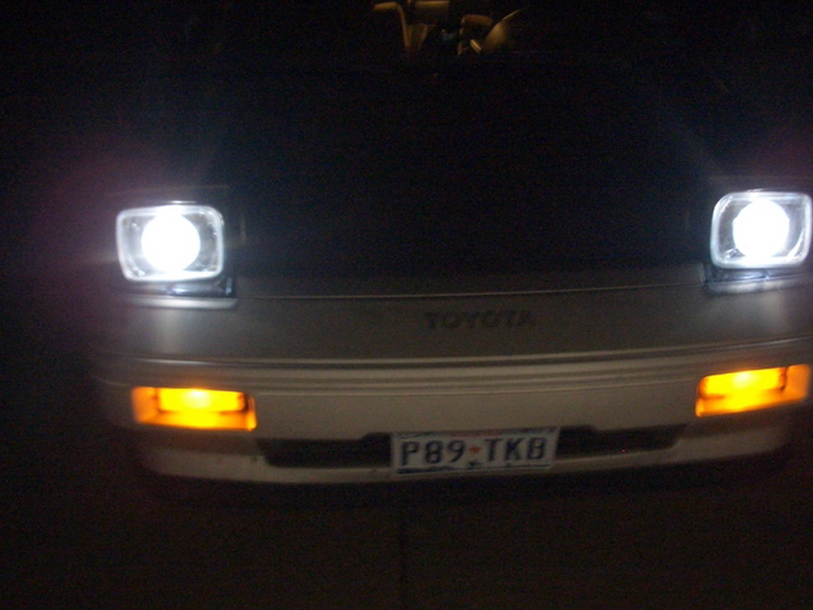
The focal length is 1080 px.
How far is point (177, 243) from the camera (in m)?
2.06
